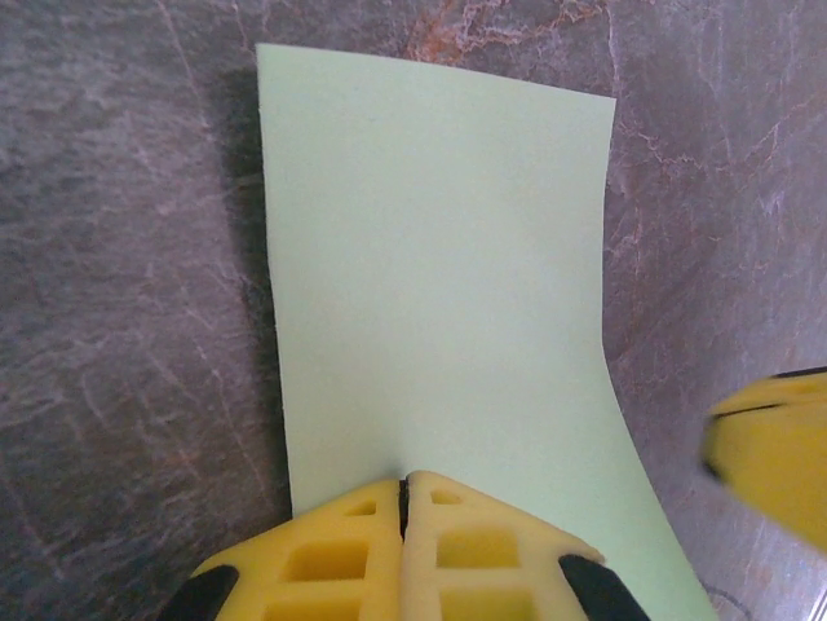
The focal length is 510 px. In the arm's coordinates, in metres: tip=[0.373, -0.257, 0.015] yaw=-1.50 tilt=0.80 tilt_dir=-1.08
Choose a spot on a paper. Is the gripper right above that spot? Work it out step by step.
Paper: pixel (439, 285)
Where the gripper would land: (405, 495)
Error right in the picture ~ 0.008 m
Error up in the picture ~ 0.040 m
Picture right, in the arm's axes = (cos(yaw), sin(yaw)) = (cos(-1.50), sin(-1.50)) = (0.071, -0.997)
Picture up, in the arm's axes = (-sin(yaw), cos(yaw)) = (0.997, 0.071)
Move = error right * picture right + error up * picture up = 0.008 * (0.071, -0.997) + 0.040 * (0.997, 0.071) = (0.040, -0.005) m
Target = tip + move = (0.373, -0.257) + (0.040, -0.005) = (0.413, -0.262) m
Distance to move = sqrt(0.040**2 + (-0.005)**2) = 0.040 m
Lined up (within 0.02 m)? 0.040 >= 0.02, so no
